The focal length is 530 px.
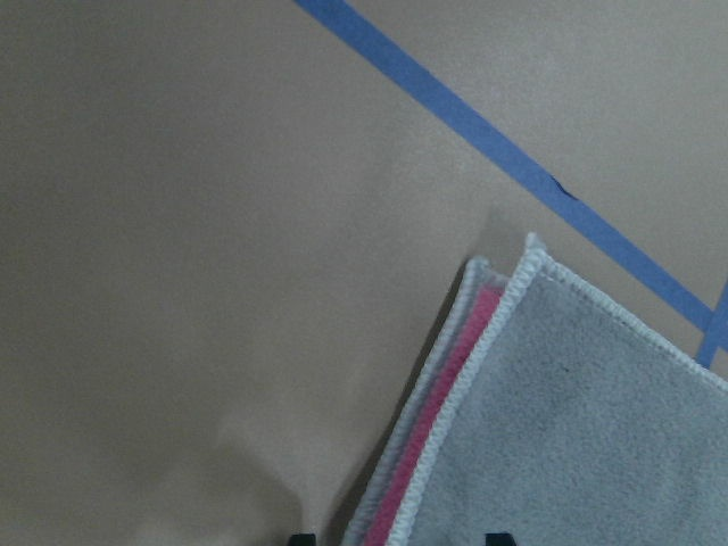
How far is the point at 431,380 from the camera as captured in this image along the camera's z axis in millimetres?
171

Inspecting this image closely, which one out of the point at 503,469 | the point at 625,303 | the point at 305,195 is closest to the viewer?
the point at 305,195

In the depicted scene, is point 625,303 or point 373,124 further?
point 625,303

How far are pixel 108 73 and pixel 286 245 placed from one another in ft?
0.213

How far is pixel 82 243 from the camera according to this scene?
0.452 ft

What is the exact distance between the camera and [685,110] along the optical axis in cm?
21.1

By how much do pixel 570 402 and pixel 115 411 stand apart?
14.9cm

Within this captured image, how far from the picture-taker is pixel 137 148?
142 mm

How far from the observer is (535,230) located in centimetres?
18.7

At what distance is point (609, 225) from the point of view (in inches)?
7.81

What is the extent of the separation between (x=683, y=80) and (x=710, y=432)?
5.67 inches

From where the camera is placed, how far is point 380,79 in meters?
0.165

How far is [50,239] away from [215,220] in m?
0.041

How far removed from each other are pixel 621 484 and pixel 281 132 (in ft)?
0.582

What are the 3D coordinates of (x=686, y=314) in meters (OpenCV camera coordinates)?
(0.131, 0.016, 0.214)

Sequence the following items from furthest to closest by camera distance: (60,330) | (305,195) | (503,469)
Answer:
(503,469)
(305,195)
(60,330)

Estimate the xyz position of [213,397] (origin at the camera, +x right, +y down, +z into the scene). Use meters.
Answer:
(-0.043, 0.035, 0.151)

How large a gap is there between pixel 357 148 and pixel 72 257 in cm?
8.6

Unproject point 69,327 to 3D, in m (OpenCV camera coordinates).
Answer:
(-0.077, 0.013, 0.138)

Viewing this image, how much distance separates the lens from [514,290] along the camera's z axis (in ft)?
0.582

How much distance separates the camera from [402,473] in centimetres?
16.7

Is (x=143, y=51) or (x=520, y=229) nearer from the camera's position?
(x=143, y=51)
